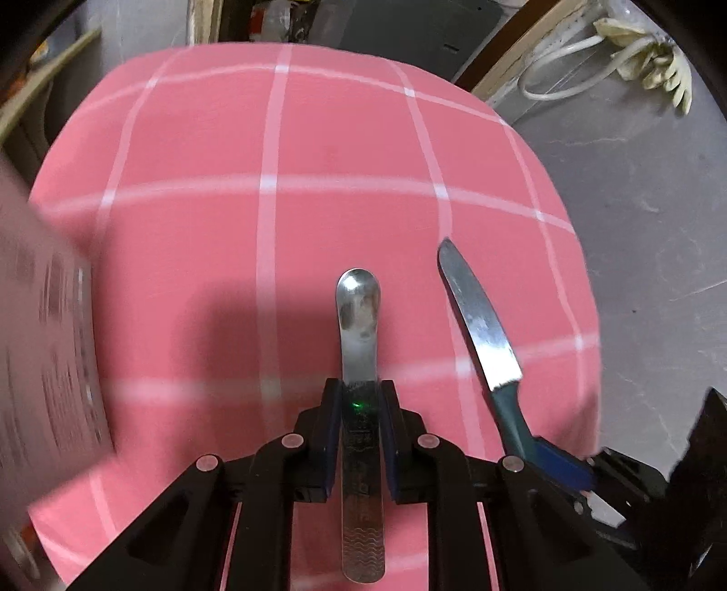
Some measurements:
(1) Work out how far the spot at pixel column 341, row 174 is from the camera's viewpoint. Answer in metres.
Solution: approximately 0.144 metres
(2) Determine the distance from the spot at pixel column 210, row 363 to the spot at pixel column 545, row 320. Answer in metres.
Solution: approximately 0.204 metres
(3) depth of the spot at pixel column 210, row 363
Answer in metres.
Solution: approximately 0.113 metres
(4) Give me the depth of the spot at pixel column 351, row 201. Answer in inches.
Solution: approximately 5.7 inches
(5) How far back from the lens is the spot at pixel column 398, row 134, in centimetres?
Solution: approximately 15.9 centimetres
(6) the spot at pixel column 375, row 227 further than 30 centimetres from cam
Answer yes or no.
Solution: no
